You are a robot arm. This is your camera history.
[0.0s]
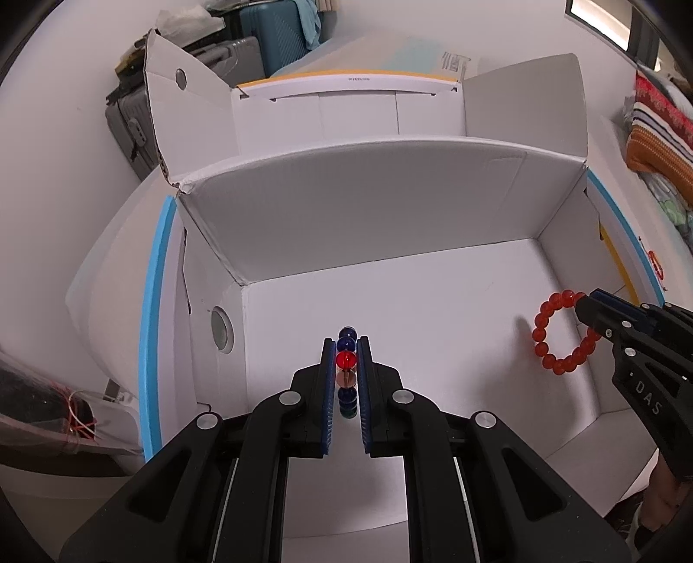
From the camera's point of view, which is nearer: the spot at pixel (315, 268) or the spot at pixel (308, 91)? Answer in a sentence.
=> Weighing the spot at pixel (315, 268) against the spot at pixel (308, 91) for camera distance, the nearer is the spot at pixel (315, 268).
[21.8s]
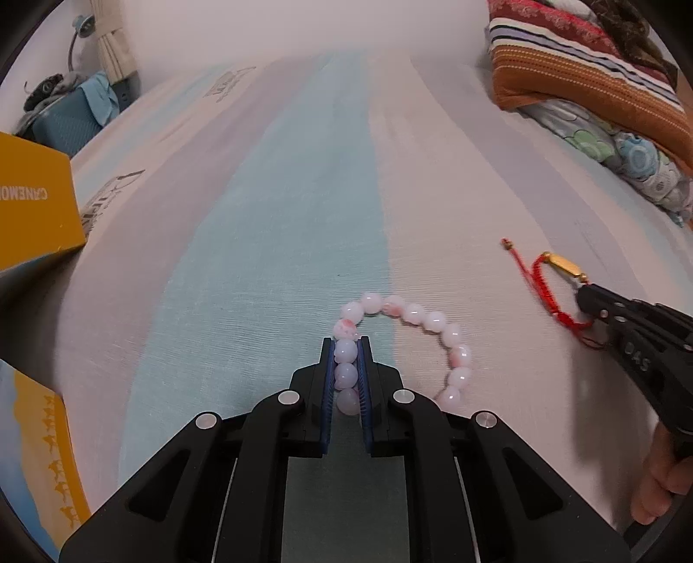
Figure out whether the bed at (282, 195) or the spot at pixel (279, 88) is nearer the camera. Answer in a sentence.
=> When the spot at pixel (279, 88) and the bed at (282, 195) are compared by distance to the camera, the closer is the bed at (282, 195).
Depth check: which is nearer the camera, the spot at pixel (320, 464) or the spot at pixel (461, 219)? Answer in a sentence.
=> For the spot at pixel (320, 464) versus the spot at pixel (461, 219), closer to the camera is the spot at pixel (320, 464).
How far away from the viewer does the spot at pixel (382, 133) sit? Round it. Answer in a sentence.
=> The camera is separated from the spot at pixel (382, 133) by 12 inches.
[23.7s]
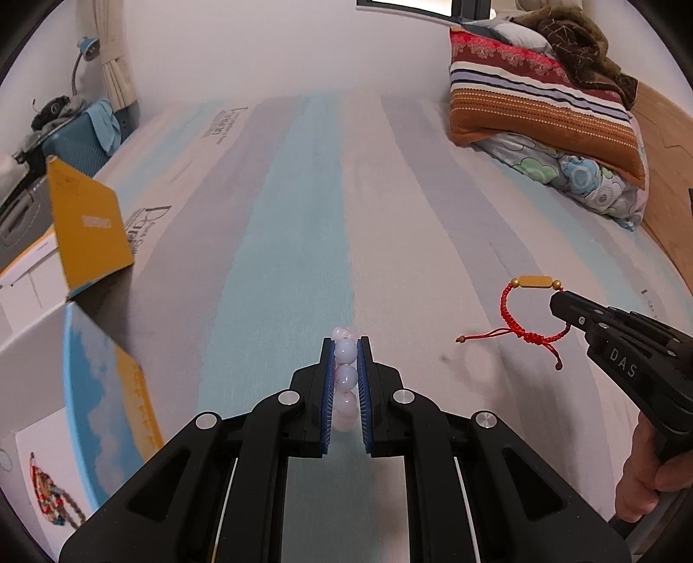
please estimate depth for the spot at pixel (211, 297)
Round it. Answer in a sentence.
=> Looking through the camera, the spot at pixel (211, 297) is about 11 inches away.
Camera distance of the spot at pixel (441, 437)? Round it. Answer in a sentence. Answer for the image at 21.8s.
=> The distance from the camera to the spot at pixel (441, 437) comes out to 2 inches.
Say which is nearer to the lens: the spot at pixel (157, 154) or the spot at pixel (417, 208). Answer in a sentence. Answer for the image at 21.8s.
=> From the camera's viewpoint, the closer of the spot at pixel (157, 154) and the spot at pixel (417, 208) is the spot at pixel (417, 208).
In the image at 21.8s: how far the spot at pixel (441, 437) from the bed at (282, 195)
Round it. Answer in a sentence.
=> Measured point to point, the spot at pixel (441, 437) and the bed at (282, 195) are 8 inches apart.
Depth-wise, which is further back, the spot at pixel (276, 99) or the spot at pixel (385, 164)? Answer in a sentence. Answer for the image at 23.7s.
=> Comparing the spot at pixel (276, 99) with the spot at pixel (385, 164), the object at greater depth is the spot at pixel (276, 99).
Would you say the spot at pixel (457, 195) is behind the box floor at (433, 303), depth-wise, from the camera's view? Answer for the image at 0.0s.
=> no
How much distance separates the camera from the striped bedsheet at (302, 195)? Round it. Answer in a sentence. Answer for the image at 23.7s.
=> The striped bedsheet at (302, 195) appears at a camera distance of 17 inches.
